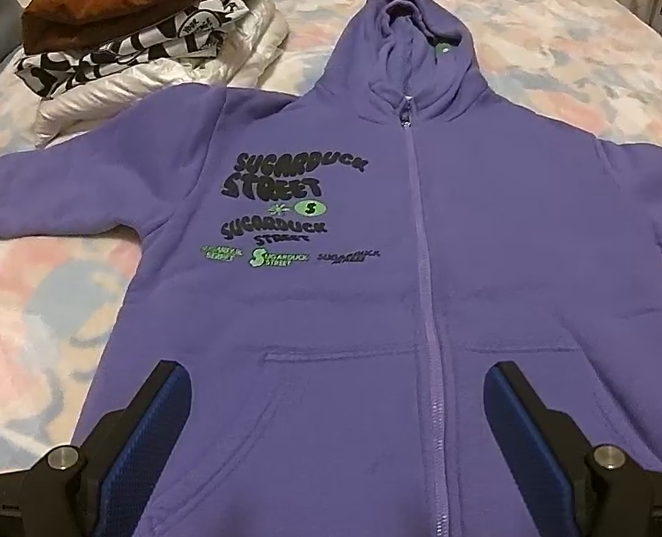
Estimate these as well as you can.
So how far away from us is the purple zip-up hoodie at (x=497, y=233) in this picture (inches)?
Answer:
Close to 15.4 in.
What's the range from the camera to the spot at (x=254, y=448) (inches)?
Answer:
Around 10.7 in.
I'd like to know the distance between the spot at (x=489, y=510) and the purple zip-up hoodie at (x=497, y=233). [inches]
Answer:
Just about 9.6 in.
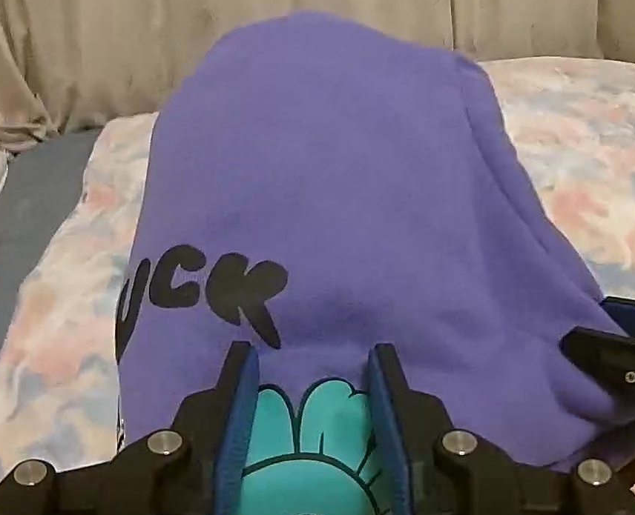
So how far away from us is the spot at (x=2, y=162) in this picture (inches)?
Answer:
Close to 34.4 in.
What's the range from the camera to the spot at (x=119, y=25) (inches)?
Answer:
Around 37.3 in.
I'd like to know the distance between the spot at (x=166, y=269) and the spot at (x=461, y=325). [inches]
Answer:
Just about 4.7 in.
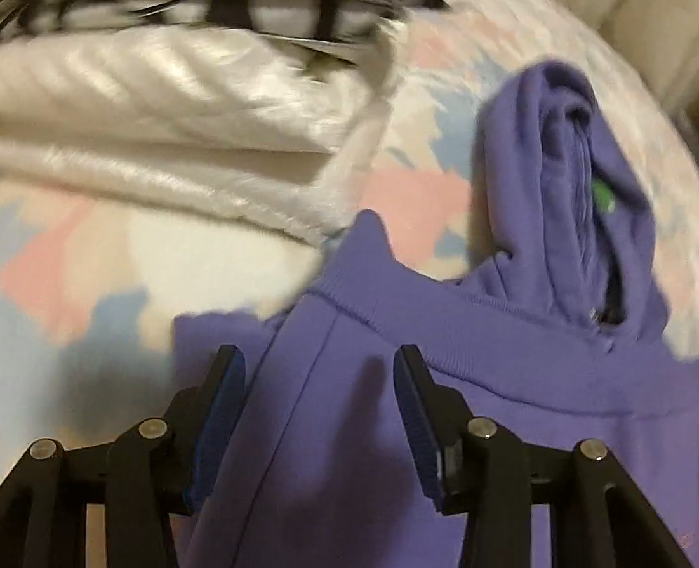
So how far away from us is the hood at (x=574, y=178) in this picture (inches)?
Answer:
Close to 12.1 in.
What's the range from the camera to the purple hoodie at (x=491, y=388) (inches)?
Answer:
Around 7.1 in.
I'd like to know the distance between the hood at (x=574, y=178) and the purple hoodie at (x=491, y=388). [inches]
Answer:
Just about 9.4 in.
